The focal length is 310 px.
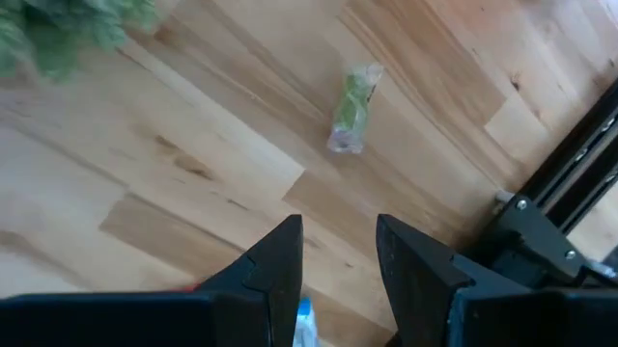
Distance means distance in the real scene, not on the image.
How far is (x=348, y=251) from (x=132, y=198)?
0.189 meters

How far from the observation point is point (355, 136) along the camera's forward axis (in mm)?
265

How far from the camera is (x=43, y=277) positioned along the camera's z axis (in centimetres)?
23.7

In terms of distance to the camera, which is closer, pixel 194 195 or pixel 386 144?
pixel 194 195

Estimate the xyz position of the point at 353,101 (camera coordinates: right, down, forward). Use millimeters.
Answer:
(31, -59, 256)

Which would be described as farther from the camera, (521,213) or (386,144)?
(521,213)

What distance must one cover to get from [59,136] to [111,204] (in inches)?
2.29

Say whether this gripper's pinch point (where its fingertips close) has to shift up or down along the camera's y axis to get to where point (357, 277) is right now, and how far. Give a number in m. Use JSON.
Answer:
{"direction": "down", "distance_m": 0.084}

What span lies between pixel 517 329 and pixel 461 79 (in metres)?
0.272

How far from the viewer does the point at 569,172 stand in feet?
1.035

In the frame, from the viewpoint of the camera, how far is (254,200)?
260 millimetres

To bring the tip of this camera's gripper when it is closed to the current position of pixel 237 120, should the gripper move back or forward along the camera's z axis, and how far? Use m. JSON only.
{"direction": "forward", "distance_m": 0.129}

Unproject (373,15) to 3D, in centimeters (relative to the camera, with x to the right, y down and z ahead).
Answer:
(4.4, -12.2, 24.0)

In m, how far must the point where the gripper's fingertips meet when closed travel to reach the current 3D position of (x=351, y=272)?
0.213

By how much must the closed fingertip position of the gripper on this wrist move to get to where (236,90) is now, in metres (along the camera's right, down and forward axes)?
(-0.070, -0.081, 0.123)

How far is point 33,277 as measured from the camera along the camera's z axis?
0.235 m

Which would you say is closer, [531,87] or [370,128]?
[370,128]

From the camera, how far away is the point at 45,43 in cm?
19.6

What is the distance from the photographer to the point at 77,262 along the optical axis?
0.240 meters

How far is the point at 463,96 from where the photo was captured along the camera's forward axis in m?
0.279

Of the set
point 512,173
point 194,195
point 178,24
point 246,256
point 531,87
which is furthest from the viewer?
point 512,173

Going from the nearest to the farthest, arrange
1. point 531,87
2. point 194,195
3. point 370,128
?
1. point 194,195
2. point 370,128
3. point 531,87

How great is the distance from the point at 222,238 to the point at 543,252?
327mm

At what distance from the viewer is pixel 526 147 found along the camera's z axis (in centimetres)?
31.4

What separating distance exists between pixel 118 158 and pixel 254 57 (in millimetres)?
124

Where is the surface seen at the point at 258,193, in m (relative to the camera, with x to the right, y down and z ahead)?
(-0.048, 0.016, 0.259)
